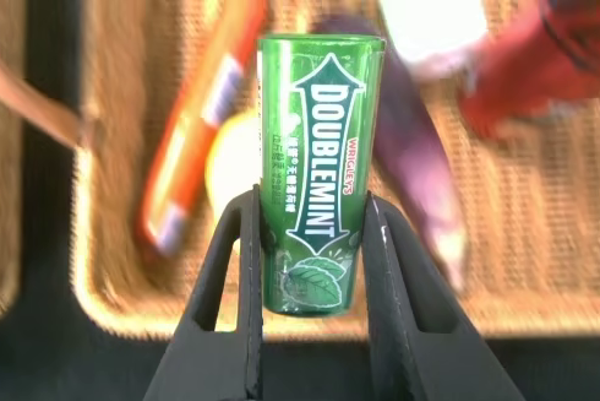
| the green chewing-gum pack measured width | 1.1 inches. |
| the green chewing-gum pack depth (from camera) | 4.0 inches. |
